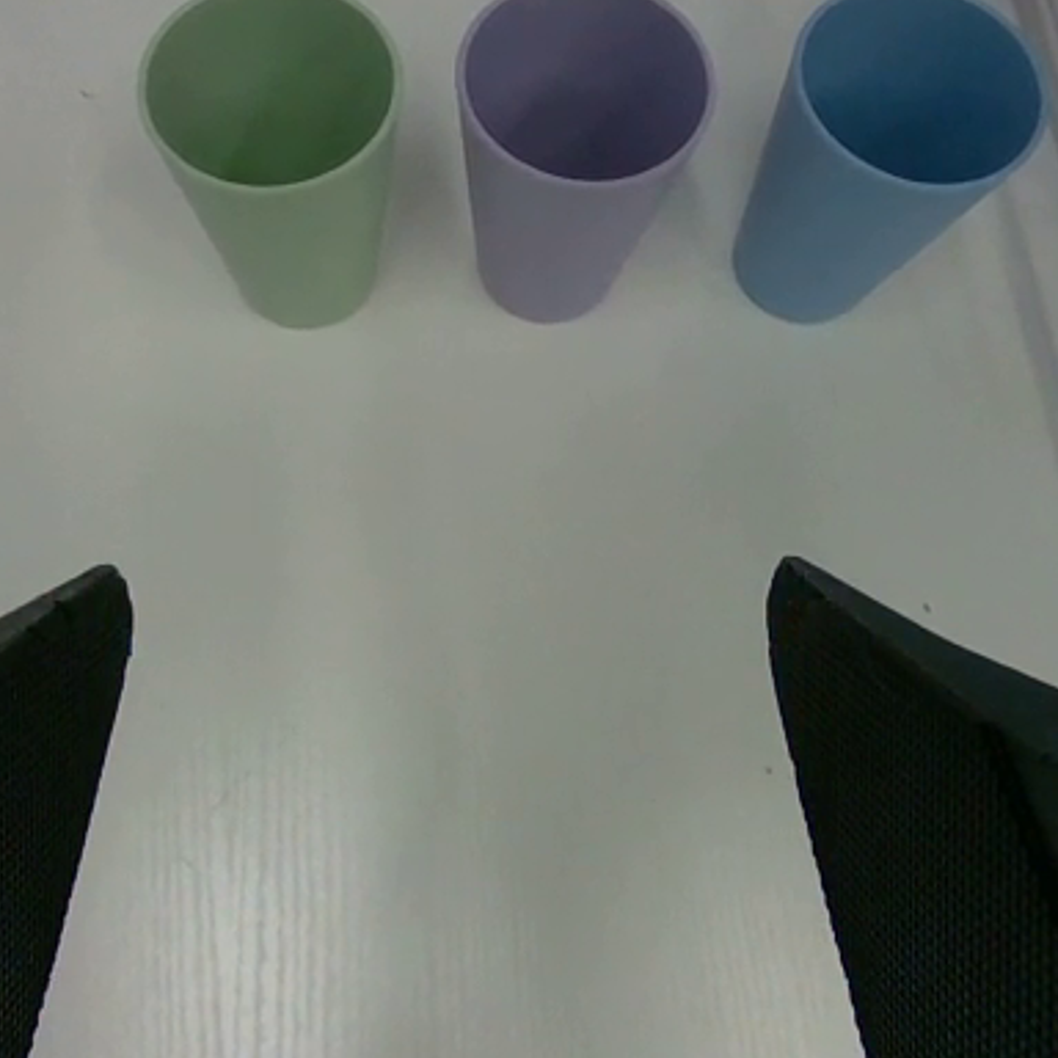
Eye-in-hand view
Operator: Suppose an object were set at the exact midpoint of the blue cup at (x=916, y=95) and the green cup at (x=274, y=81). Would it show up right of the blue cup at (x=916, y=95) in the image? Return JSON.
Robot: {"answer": "no"}
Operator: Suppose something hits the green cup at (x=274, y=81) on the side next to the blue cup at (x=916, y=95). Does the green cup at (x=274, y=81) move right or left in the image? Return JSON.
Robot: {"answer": "left"}
